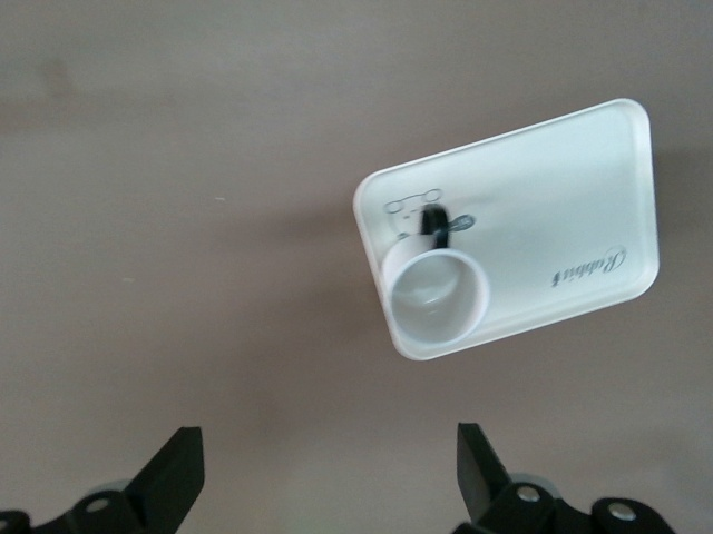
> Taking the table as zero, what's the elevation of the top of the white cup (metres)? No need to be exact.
It reaches 0.09 m.
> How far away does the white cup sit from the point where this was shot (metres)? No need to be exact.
About 0.48 m from the camera.
